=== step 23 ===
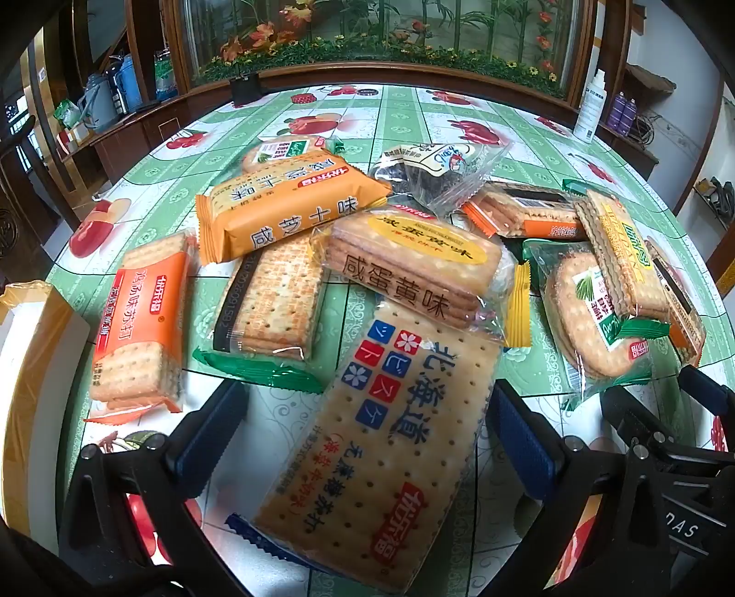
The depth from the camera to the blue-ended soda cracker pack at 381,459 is 79 mm.
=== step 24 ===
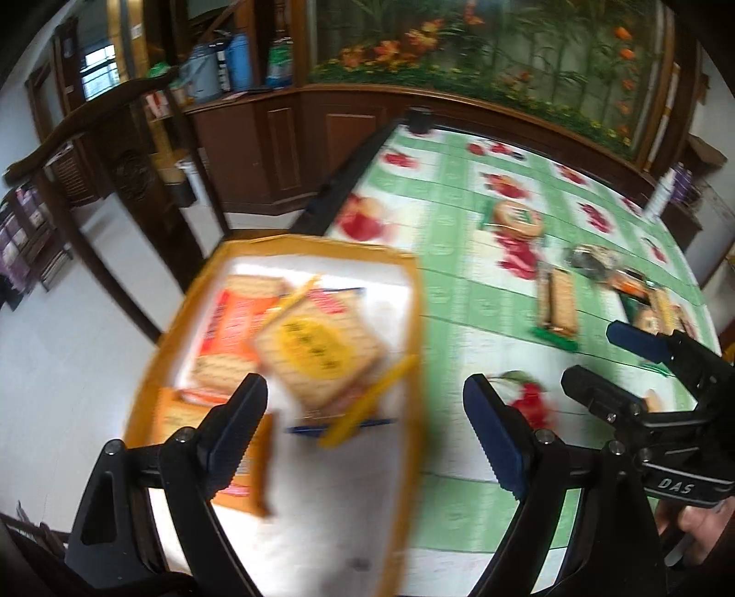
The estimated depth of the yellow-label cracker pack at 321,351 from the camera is 174 mm.
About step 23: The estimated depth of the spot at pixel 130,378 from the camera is 91 mm.
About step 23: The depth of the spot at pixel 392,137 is 257 mm.
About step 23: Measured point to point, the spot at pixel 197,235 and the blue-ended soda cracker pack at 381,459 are 181 mm apart.
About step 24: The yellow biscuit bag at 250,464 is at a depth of 146 mm.
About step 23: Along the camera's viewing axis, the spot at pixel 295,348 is 105 mm out.
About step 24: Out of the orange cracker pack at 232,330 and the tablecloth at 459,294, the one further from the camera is the tablecloth.
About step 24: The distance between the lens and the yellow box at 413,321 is 202 mm.
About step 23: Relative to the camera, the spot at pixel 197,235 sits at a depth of 170 mm.
